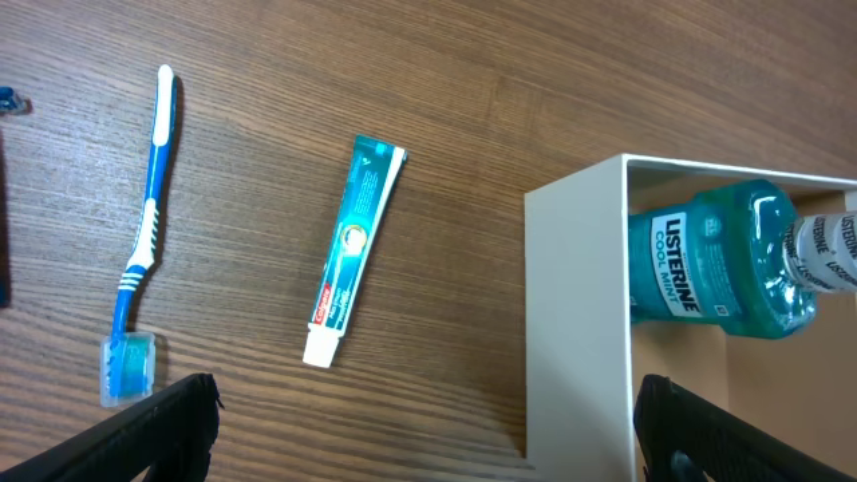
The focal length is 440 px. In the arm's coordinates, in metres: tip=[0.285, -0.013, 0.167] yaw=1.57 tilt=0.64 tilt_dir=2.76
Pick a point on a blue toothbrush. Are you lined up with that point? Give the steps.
Blue toothbrush: pixel (126, 347)
Where the gripper would land if it went straight down: (348, 333)
Error right in the picture: about -0.114 m
Error up in the picture: about -0.006 m
Picture right, in the arm's axes = (cos(yaw), sin(yaw)) = (cos(1.57), sin(1.57)) = (0.001, 1.000)
Picture up, in the arm's axes = (-sin(yaw), cos(yaw)) = (-1.000, 0.001)
Move = error right * picture right + error up * picture up = -0.114 * (0.001, 1.000) + (-0.006) * (-1.000, 0.001) = (0.006, -0.114) m
Goal = tip + move = (0.285, -0.013) + (0.006, -0.114) = (0.291, -0.127) m
Distance to move = sqrt(0.006^2 + (-0.114)^2) = 0.114 m
Lined up (within 0.02 m)? 0.114 >= 0.02, so no
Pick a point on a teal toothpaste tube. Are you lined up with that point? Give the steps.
Teal toothpaste tube: pixel (379, 158)
Where the gripper would land if it went straight down: (348, 333)
Error right in the picture: about 0.015 m
Error up in the picture: about 0.109 m
Picture right, in the arm's axes = (cos(yaw), sin(yaw)) = (cos(1.57), sin(1.57)) = (0.001, 1.000)
Picture up, in the arm's axes = (-sin(yaw), cos(yaw)) = (-1.000, 0.001)
Move = error right * picture right + error up * picture up = 0.015 * (0.001, 1.000) + 0.109 * (-1.000, 0.001) = (-0.109, 0.015) m
Goal = tip + move = (0.285, -0.013) + (-0.109, 0.015) = (0.176, 0.002) m
Distance to move = sqrt((-0.109)^2 + 0.015^2) = 0.110 m
Lined up (within 0.02 m)? 0.110 >= 0.02, so no
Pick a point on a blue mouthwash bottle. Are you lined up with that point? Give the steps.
Blue mouthwash bottle: pixel (737, 261)
Where the gripper would land if it went straight down: (348, 333)
Error right in the picture: about 0.158 m
Error up in the picture: about 0.039 m
Picture right, in the arm's axes = (cos(yaw), sin(yaw)) = (cos(1.57), sin(1.57)) = (0.001, 1.000)
Picture up, in the arm's axes = (-sin(yaw), cos(yaw)) = (-1.000, 0.001)
Move = error right * picture right + error up * picture up = 0.158 * (0.001, 1.000) + 0.039 * (-1.000, 0.001) = (-0.039, 0.158) m
Goal = tip + move = (0.285, -0.013) + (-0.039, 0.158) = (0.246, 0.145) m
Distance to move = sqrt((-0.039)^2 + 0.158^2) = 0.163 m
Lined up (within 0.02 m)? 0.163 >= 0.02, so no
